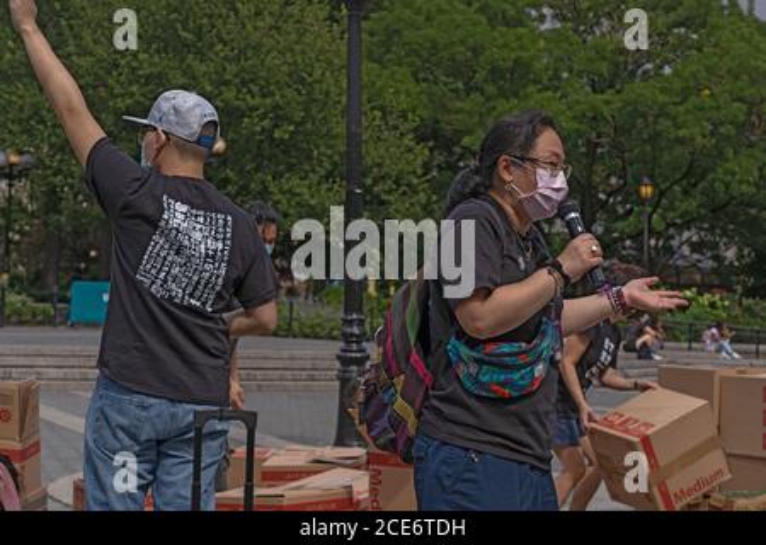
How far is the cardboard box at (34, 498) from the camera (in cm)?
718.8
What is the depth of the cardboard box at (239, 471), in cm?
849.2
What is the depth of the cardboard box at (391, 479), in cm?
728.5
